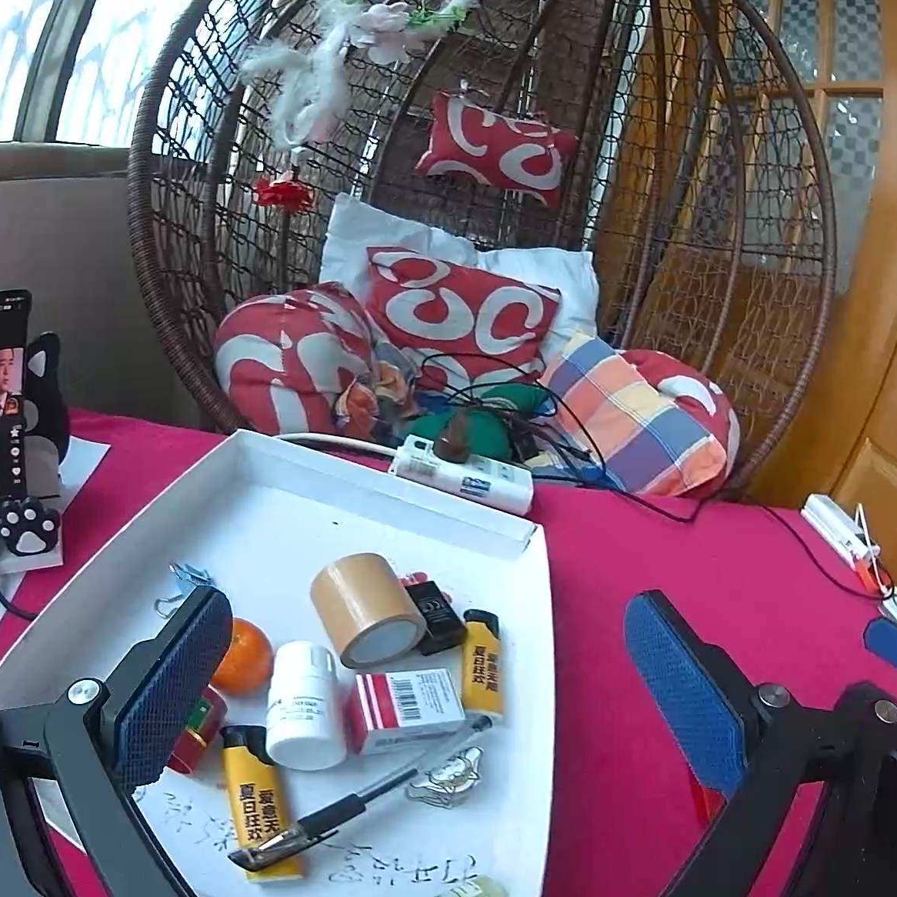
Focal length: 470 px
### What is the depth value of the white bottle located at column 302, row 704? Tell me briefly.
Looks like 18.4 cm.

### Hey, which is nearer the camera, the red-and-white box located at column 411, row 708 or the power strip located at column 465, row 477? Tell me briefly.
The red-and-white box is closest.

### How far does the brown tape roll located at column 369, row 612 sit from the white tray located at column 533, row 577? Tell me briefly.
The distance is about 14.1 cm.

